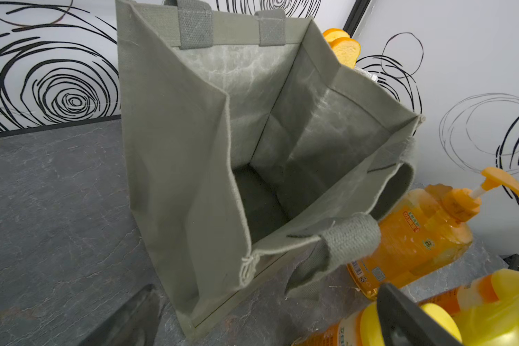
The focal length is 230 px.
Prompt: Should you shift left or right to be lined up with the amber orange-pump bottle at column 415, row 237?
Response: right

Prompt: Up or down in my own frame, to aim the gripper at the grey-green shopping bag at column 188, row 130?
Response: up

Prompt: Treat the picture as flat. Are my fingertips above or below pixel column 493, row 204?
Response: below

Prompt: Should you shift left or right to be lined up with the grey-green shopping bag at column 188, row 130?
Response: left

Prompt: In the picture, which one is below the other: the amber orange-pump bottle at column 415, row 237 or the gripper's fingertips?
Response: the gripper's fingertips

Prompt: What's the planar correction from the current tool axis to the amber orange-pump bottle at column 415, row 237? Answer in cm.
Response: 19.8 cm to the right, 13.8 cm down

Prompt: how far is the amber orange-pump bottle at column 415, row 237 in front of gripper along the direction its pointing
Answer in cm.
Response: 17.0 cm

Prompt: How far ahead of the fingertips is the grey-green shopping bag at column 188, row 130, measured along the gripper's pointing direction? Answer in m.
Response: 0.108 m

